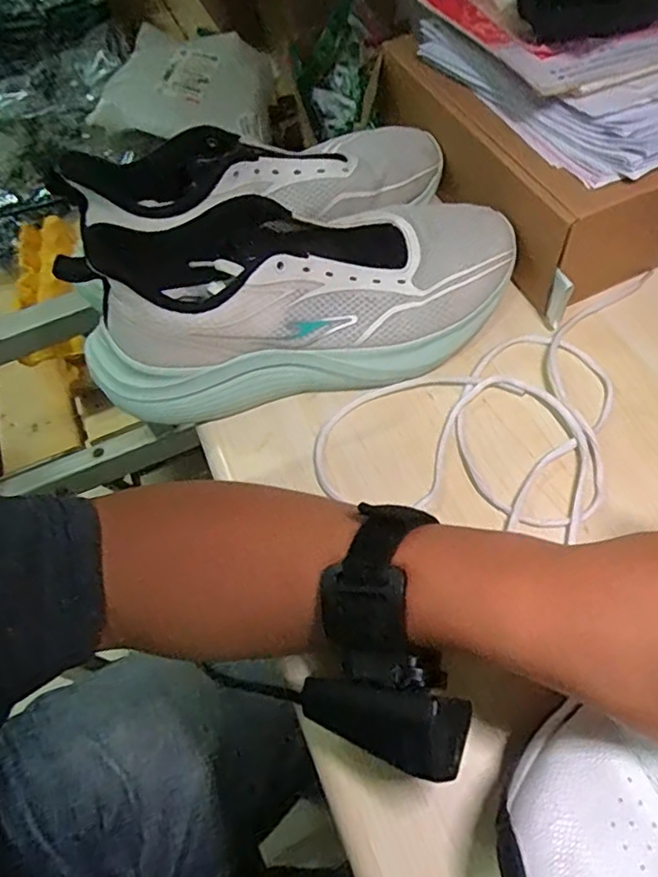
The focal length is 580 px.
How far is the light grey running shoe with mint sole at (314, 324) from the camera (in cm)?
36.7
